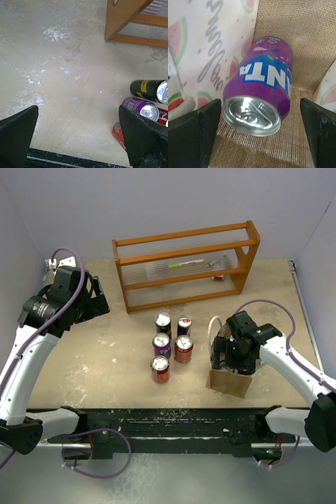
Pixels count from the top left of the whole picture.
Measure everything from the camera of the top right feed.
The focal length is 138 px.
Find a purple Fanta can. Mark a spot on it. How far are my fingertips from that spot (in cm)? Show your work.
Where the fingertips would meet: pixel (260, 100), depth ≈ 15.0 cm
Purple Fanta can: pixel (260, 91), depth ≈ 10.7 cm
Forward = object depth − fingertip depth = 10.7 − 15.0 = -4.3 cm
Right of the fingertips ≈ 0.0 cm
Down from the fingertips ≈ -1.1 cm
Straight-line distance = √(forward² + right² + down²) = √((-4.3)² + 0.0² + (-1.1)²) = 4.4 cm
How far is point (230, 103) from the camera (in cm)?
11.5
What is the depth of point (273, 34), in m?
0.182
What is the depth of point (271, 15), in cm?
16.7
